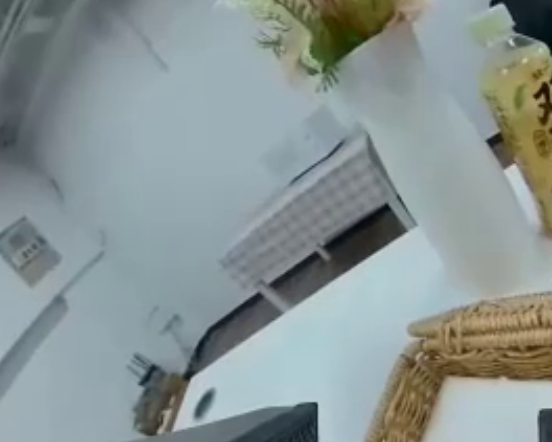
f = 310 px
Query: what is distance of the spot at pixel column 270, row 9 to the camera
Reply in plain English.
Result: The depth at the spot at pixel column 270, row 9 is 183 mm.
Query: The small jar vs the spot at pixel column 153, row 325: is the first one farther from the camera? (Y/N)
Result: No small jar in view, so I can't say.
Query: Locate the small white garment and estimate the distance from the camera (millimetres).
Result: I can't see the small white garment here.
